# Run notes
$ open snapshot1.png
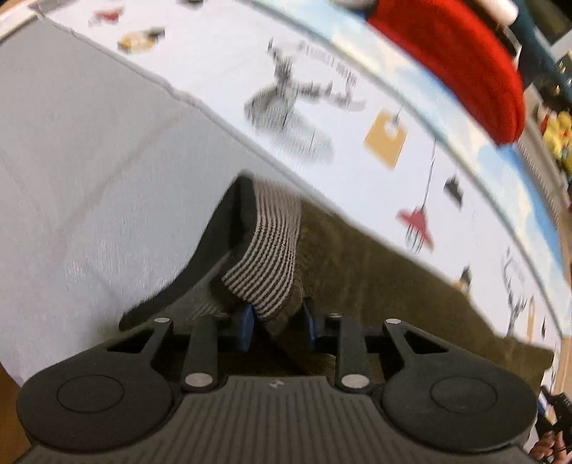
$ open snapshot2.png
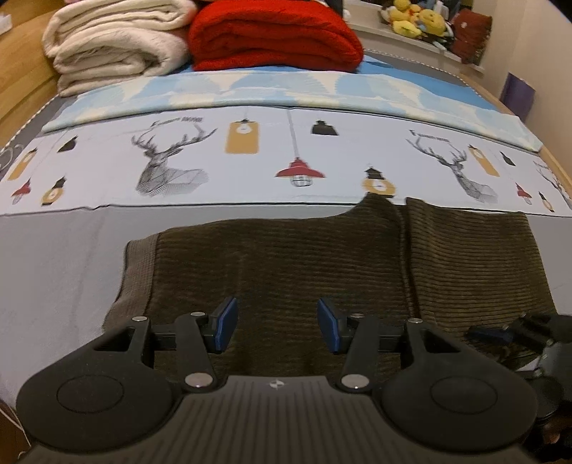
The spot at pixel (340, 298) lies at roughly 27.8 centimetres from the camera.
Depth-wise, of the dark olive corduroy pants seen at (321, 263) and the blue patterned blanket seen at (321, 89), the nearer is the dark olive corduroy pants.
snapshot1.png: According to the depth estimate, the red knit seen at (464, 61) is 44.6 centimetres from the camera.
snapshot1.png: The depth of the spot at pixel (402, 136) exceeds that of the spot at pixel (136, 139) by 16.1 centimetres.
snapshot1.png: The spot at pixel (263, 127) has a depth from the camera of 28.2 centimetres.
